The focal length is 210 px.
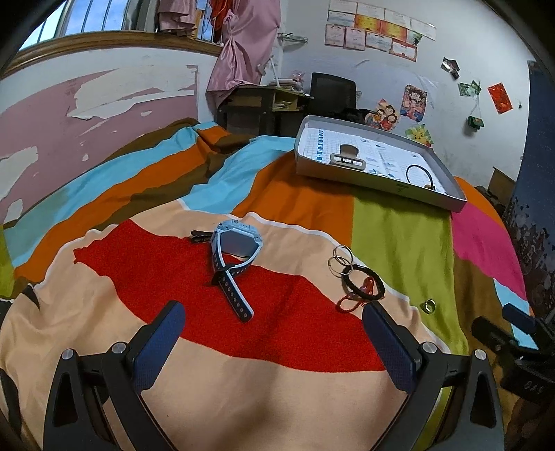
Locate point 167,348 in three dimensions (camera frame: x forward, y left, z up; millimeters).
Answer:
(82, 50, -50)

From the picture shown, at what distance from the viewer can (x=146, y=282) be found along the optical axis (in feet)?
0.63

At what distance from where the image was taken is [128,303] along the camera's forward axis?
0.17 meters

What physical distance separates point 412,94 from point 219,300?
2.38 meters

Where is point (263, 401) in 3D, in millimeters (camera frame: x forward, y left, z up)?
(126, 8, -118)

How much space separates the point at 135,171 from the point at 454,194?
0.88 meters

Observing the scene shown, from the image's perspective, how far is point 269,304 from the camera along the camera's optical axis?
19.6cm

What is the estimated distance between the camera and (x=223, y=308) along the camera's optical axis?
7.25 inches

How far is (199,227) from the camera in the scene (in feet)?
0.92

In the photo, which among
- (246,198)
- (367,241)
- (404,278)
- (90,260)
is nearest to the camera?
(90,260)

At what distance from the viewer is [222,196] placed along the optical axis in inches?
14.40

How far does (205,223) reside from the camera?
285 mm

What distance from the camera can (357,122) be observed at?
4.612ft

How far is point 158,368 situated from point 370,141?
570 mm

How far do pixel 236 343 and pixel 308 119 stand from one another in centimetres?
50.2

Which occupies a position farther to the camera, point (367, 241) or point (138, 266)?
point (367, 241)

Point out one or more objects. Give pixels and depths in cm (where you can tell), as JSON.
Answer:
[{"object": "red cord", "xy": [363, 286]}, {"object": "desk", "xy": [264, 104], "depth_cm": 99.8}, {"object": "blue watch", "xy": [233, 257], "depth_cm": 24.1}]
